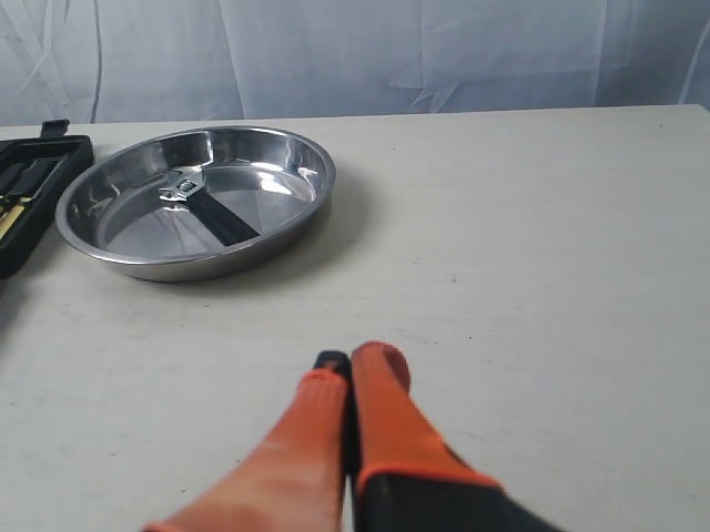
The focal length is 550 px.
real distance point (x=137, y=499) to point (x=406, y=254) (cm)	24.5
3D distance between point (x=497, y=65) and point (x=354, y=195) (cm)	30.1
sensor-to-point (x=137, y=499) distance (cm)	28.0
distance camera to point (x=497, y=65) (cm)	67.7
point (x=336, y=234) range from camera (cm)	45.7
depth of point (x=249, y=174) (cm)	54.5
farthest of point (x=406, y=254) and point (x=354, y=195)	point (x=354, y=195)
